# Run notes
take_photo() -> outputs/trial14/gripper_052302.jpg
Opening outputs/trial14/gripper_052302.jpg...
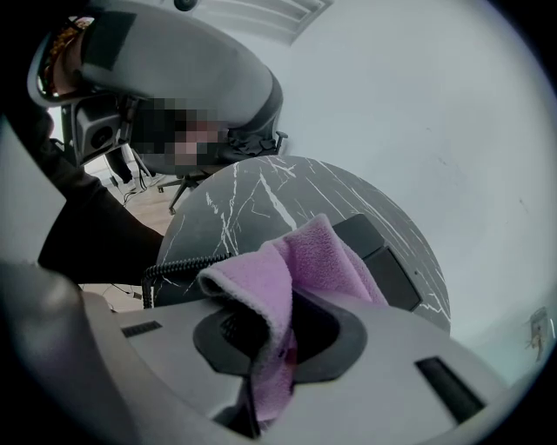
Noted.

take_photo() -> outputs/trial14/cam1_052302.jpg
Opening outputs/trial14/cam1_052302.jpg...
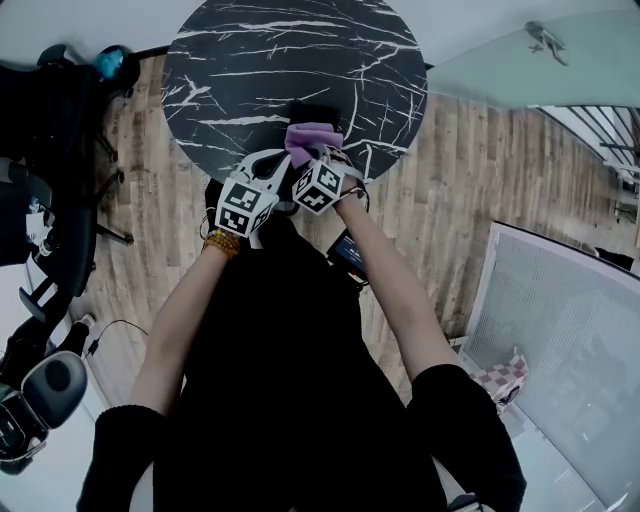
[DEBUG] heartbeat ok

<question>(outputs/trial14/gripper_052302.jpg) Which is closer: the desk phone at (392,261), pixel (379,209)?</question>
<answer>From the camera's viewpoint, the closer of the desk phone at (392,261) and pixel (379,209) is the desk phone at (392,261).</answer>
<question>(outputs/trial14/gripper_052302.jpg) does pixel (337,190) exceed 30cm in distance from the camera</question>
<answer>yes</answer>
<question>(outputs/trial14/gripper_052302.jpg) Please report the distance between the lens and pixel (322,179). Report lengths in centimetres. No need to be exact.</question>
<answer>Looking through the camera, pixel (322,179) is about 41cm away.</answer>
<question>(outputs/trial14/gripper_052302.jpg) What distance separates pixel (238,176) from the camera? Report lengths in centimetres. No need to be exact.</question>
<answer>The camera is separated from pixel (238,176) by 30cm.</answer>
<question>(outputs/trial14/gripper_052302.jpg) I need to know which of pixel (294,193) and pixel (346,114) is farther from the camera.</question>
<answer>Of the pair pixel (294,193) and pixel (346,114), the one farther out is pixel (346,114).</answer>
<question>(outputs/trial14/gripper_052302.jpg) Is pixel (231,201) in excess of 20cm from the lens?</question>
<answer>yes</answer>
